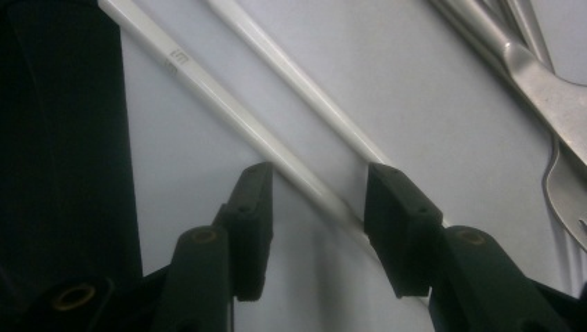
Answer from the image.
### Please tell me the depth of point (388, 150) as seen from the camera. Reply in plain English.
The depth of point (388, 150) is 11.4 cm.

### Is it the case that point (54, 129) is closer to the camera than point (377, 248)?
No

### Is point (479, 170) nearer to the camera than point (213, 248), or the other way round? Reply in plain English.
Point (213, 248) and point (479, 170) differ in depth, and the closer of them is point (213, 248).

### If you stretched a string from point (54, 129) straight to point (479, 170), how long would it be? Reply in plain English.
The direct distance between point (54, 129) and point (479, 170) works out to 16.4 cm.

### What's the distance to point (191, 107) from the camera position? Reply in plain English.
In this image, the depth of point (191, 107) is roughly 10.9 cm.

